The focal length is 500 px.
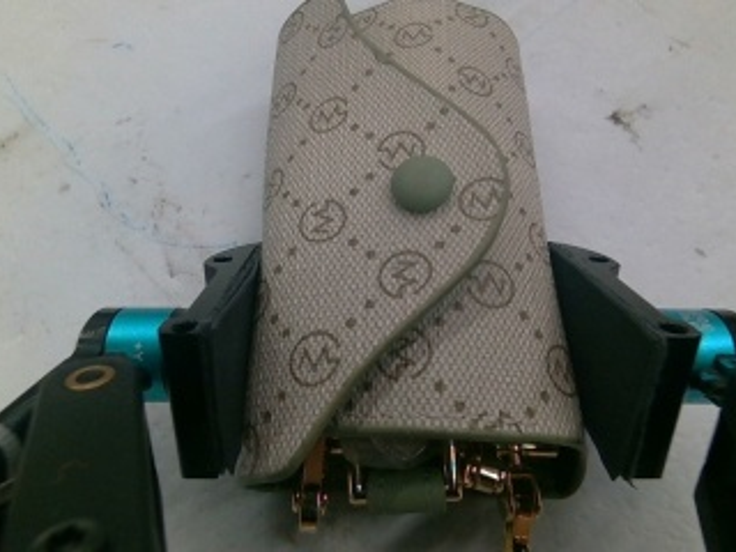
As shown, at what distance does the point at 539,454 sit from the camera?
0.262 ft

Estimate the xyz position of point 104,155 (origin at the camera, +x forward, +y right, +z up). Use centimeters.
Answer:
(13.7, -7.3, 3.3)

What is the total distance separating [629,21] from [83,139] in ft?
0.555

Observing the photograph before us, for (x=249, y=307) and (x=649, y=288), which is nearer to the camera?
(x=249, y=307)

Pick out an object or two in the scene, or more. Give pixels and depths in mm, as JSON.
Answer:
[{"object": "patterned key pouch", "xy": [408, 242], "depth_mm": 82}]

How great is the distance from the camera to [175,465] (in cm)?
9.1

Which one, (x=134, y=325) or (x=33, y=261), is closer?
(x=134, y=325)

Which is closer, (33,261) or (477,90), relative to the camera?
(477,90)

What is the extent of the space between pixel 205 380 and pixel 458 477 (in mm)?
41

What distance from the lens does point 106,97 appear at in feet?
0.484

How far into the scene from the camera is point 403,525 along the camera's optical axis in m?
0.086

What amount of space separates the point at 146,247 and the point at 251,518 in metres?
0.069

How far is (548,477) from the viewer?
8.4cm

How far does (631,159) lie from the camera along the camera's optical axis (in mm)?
131

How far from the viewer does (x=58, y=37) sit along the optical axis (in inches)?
6.37

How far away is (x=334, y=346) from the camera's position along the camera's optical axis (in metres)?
0.078

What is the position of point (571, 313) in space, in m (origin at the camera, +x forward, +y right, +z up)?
(0.085, 0.034, -0.006)

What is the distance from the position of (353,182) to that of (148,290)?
0.060 m
